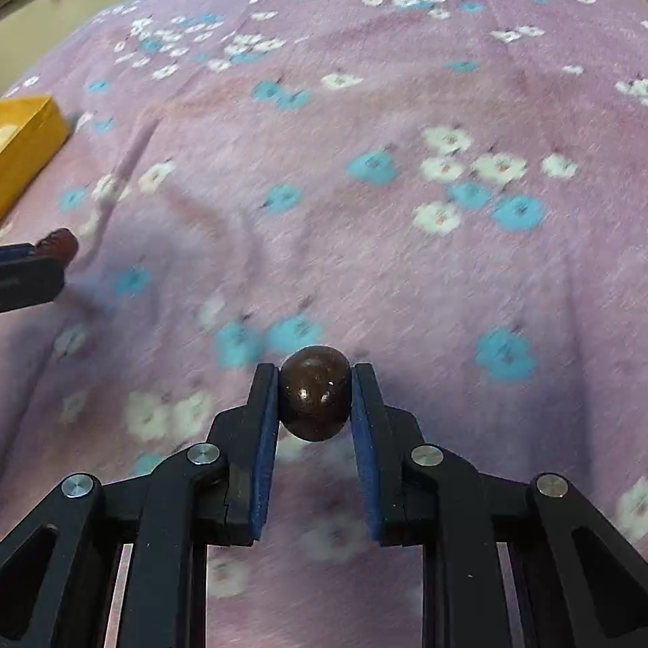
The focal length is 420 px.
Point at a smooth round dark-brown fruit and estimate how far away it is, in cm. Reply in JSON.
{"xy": [314, 376], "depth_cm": 11.1}
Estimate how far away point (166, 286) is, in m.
0.19
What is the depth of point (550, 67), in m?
0.25
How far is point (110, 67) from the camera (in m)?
0.39
